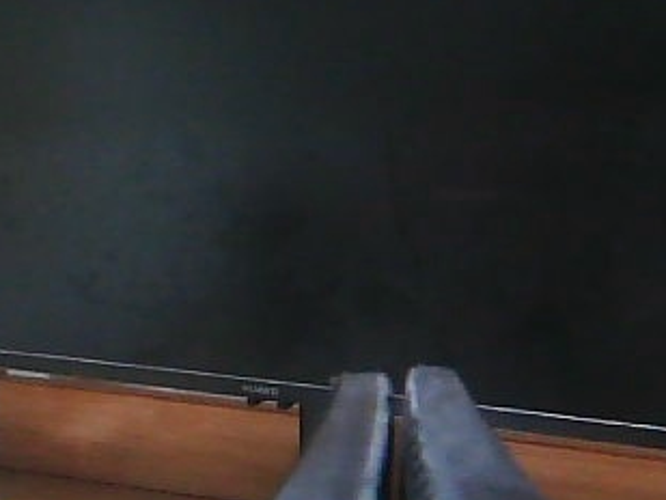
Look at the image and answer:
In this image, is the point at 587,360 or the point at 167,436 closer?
the point at 587,360

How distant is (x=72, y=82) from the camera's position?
0.734 meters

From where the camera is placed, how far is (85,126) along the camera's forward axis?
2.411ft

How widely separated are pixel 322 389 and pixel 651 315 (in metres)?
0.217

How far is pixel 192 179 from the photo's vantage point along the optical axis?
71.1 centimetres

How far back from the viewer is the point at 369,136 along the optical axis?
66.6cm

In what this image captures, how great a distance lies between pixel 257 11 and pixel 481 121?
16.6cm

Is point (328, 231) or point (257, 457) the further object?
point (257, 457)

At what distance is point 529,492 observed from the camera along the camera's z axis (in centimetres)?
8.8

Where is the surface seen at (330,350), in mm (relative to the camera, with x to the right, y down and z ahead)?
(-1, 65, 692)

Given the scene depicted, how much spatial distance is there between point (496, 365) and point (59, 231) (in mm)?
319

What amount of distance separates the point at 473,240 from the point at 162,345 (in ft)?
0.753

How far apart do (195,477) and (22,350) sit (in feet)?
0.743

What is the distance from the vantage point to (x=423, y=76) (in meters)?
0.650

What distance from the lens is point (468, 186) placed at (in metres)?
0.648

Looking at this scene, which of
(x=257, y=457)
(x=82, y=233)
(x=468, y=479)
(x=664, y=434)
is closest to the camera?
(x=468, y=479)

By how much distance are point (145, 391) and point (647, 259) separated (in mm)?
483

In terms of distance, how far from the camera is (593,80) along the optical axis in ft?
2.018

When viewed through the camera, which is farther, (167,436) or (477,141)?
(167,436)

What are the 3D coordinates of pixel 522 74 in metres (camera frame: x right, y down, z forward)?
(0.115, -0.107, 0.629)

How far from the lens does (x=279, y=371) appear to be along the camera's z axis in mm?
706

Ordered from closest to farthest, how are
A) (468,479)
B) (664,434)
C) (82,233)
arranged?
1. (468,479)
2. (664,434)
3. (82,233)

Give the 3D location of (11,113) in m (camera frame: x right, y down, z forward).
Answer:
(-0.225, -0.097, 0.753)
